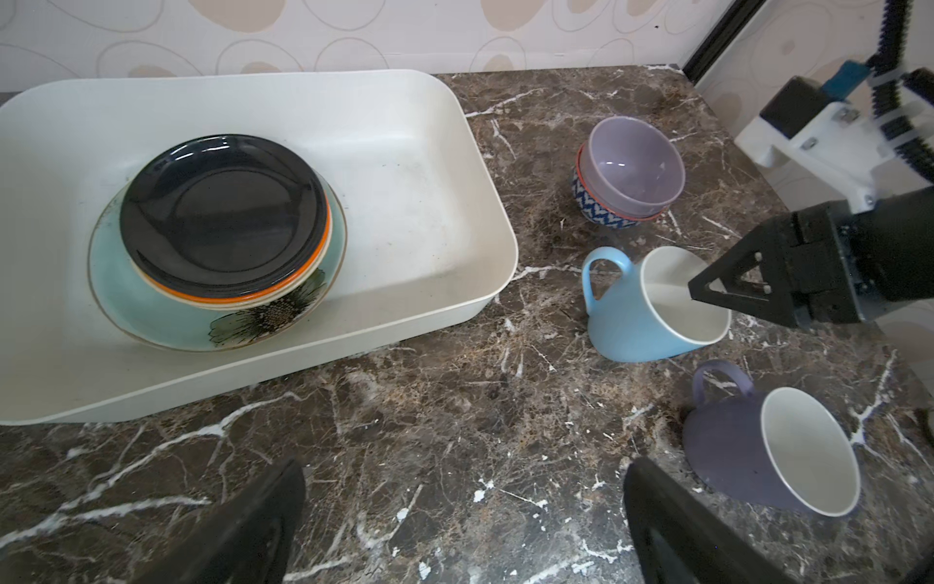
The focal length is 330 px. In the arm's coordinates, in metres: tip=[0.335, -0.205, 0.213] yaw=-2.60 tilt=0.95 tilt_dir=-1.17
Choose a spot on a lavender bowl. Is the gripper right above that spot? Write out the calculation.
Lavender bowl: at (631, 162)
Going straight down, the gripper lands at: (413, 473)
Error right in the image ≈ 0.244 m
Error up in the image ≈ 0.314 m
Image right, in the arm's axes = (cos(yaw), sin(yaw)) = (cos(-2.60), sin(-2.60)) = (-0.857, -0.516)
Image up, in the arm's axes = (-sin(yaw), cos(yaw)) = (0.516, -0.857)
Move = error right · image right + error up · image up = 0.244 · (-0.857, -0.516) + 0.314 · (0.516, -0.857) = (-0.047, -0.395) m
Goal = tip + move = (0.335, -0.205) + (-0.047, -0.395) = (0.288, -0.600) m
Distance to move = √((-0.047)² + (-0.395)²) = 0.398 m
Lined up (within 0.02 m)? 0.398 ≥ 0.02, so no
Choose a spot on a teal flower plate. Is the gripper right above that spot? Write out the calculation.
Teal flower plate: at (151, 308)
Going straight down, the gripper lands at: (413, 473)
Error right in the image ≈ -0.220 m
Error up in the image ≈ 0.115 m
Image right, in the arm's axes = (cos(yaw), sin(yaw)) = (cos(-2.60), sin(-2.60)) = (-0.857, -0.516)
Image up, in the arm's axes = (-sin(yaw), cos(yaw)) = (0.516, -0.857)
Move = error right · image right + error up · image up = -0.220 · (-0.857, -0.516) + 0.115 · (0.516, -0.857) = (0.248, 0.015) m
Goal = tip + move = (0.335, -0.205) + (0.248, 0.015) = (0.583, -0.190) m
Distance to move = √(0.248² + 0.015²) = 0.248 m
Lined up (within 0.02 m)? 0.248 ≥ 0.02, so no
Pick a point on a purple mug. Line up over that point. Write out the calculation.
Purple mug: at (732, 450)
Going straight down, the gripper lands at: (413, 473)
Error right in the image ≈ 0.262 m
Error up in the image ≈ 0.013 m
Image right, in the arm's axes = (cos(yaw), sin(yaw)) = (cos(-2.60), sin(-2.60)) = (-0.857, -0.516)
Image up, in the arm's axes = (-sin(yaw), cos(yaw)) = (0.516, -0.857)
Move = error right · image right + error up · image up = 0.262 · (-0.857, -0.516) + 0.013 · (0.516, -0.857) = (-0.218, -0.146) m
Goal = tip + move = (0.335, -0.205) + (-0.218, -0.146) = (0.117, -0.351) m
Distance to move = √((-0.218)² + (-0.146)²) = 0.262 m
Lined up before the move (within 0.02 m)? 0.262 ≥ 0.02, so no
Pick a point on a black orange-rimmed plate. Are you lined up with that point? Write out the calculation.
Black orange-rimmed plate: at (223, 212)
Going straight down, the gripper lands at: (413, 473)
Error right in the image ≈ -0.179 m
Error up in the image ≈ 0.192 m
Image right, in the arm's axes = (cos(yaw), sin(yaw)) = (cos(-2.60), sin(-2.60)) = (-0.857, -0.516)
Image up, in the arm's axes = (-sin(yaw), cos(yaw)) = (0.516, -0.857)
Move = error right · image right + error up · image up = -0.179 · (-0.857, -0.516) + 0.192 · (0.516, -0.857) = (0.252, -0.072) m
Goal = tip + move = (0.335, -0.205) + (0.252, -0.072) = (0.587, -0.277) m
Distance to move = √(0.252² + (-0.072)²) = 0.262 m
Lined up (within 0.02 m)? 0.262 ≥ 0.02, so no
